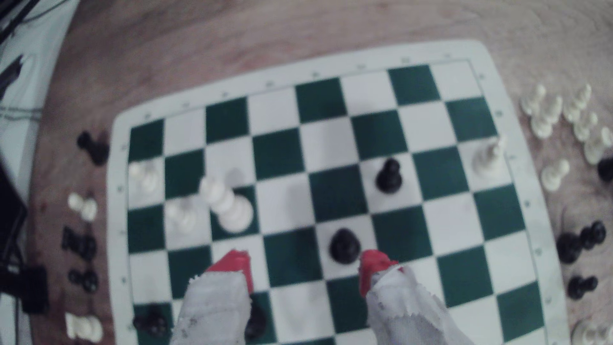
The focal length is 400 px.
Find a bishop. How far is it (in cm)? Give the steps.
Position in the image: (344, 246)
Endpoints: (337, 262), (352, 231)
Size in the image = sqrt((352 - 337)^2 + (262 - 231)^2) = 34 px
Real size ≈ 2.2 cm
Depth = focal length * real size / size in the image = 400 * 2.2 / 34 = 25.9 cm
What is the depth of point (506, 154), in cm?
27.0
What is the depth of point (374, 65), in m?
0.309
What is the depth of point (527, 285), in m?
0.233
